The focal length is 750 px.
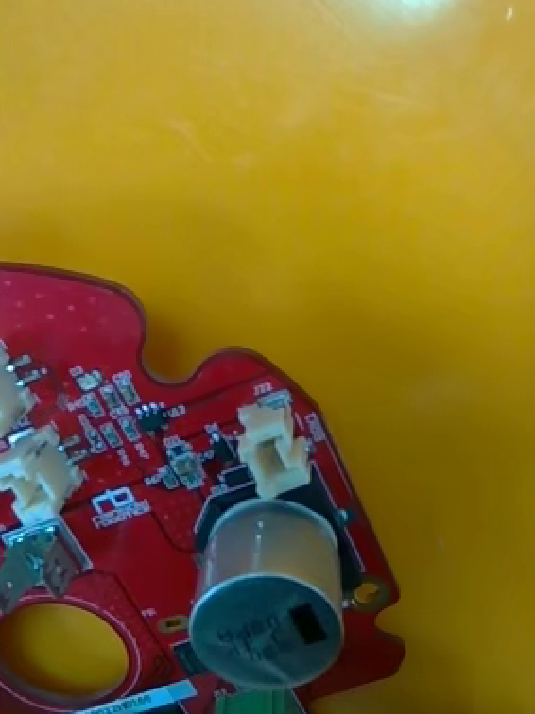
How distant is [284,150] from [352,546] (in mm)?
49

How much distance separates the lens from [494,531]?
0.316 feet

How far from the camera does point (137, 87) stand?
8.8 centimetres

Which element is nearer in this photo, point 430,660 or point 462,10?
point 462,10

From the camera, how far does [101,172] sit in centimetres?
9.1

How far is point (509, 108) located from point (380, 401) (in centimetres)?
3.7

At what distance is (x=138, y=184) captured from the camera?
0.091m

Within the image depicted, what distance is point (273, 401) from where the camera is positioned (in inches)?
3.29

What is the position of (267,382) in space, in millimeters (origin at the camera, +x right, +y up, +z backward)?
(0, -3, -83)

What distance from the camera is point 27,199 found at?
0.093m

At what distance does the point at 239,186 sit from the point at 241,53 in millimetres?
15

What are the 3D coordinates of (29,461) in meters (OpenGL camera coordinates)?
(-0.026, -0.011, -0.081)

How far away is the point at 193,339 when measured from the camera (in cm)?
9.5

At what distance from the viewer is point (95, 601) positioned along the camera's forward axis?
0.096 metres

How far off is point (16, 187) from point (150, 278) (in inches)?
0.76

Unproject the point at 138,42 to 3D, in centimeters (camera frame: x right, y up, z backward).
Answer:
(-1.5, 3.6, -8.7)

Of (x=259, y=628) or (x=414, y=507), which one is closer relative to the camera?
(x=259, y=628)

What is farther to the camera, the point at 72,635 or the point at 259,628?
the point at 72,635

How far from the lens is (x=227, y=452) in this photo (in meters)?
0.087

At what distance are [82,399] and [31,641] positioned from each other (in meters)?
0.042

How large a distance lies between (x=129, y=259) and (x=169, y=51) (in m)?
0.024
